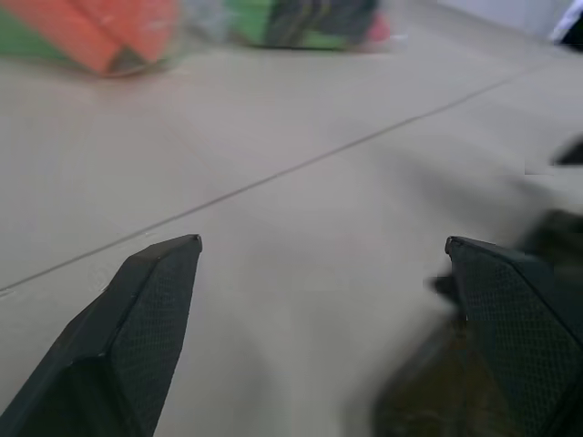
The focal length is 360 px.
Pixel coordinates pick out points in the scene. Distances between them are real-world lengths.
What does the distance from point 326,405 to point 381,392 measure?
24 mm

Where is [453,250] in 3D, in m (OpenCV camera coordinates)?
(0.046, 0.009, 0.102)

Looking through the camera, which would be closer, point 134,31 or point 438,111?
point 134,31

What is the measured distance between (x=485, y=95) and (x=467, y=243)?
1.226 feet

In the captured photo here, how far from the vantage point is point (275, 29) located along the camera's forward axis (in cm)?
36.4

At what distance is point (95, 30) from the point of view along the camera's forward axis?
26.2 cm

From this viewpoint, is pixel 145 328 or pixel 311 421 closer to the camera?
pixel 145 328

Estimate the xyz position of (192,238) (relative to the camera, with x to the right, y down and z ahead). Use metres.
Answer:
(-0.027, 0.005, 0.099)

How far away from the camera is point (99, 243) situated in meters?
0.182

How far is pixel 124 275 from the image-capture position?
0.071m

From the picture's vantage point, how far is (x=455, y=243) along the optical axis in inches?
3.96

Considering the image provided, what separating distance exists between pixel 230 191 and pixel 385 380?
5.36 inches

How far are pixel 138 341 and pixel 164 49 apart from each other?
0.281 m

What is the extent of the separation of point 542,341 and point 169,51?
0.311 metres

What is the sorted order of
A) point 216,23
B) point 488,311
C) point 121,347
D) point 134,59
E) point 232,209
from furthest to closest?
point 216,23
point 134,59
point 232,209
point 488,311
point 121,347

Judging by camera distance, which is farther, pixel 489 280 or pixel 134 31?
pixel 134 31

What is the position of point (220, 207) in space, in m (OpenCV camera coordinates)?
(-0.042, -0.007, 0.212)

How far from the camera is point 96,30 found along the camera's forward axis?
0.262 meters

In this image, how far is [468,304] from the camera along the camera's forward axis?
91 mm

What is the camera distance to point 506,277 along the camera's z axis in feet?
0.250

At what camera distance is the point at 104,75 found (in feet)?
0.934

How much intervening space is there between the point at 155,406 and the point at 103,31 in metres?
0.284

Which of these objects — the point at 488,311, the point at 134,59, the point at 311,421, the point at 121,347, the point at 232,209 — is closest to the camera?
the point at 121,347
